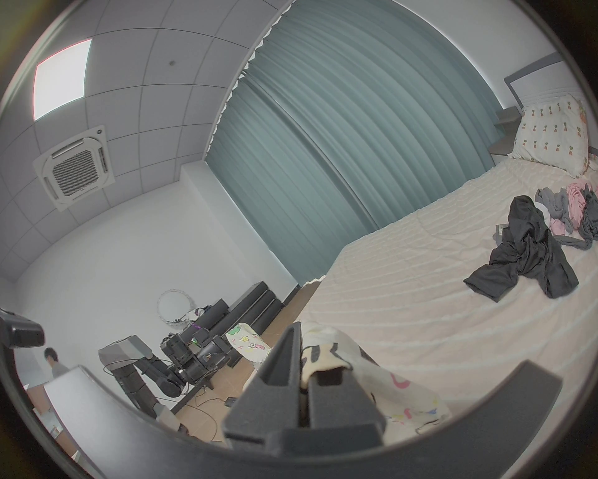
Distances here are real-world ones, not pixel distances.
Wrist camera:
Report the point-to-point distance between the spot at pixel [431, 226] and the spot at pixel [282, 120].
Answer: ~174 centimeters
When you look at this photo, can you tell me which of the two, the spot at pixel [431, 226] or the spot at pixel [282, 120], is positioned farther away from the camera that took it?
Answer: the spot at pixel [282, 120]
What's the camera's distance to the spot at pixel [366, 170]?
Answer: ~138 centimeters
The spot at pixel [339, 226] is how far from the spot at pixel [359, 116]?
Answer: ~115 centimeters
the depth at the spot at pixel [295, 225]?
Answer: ~218 centimeters
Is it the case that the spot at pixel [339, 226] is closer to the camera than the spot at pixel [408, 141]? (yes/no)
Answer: no
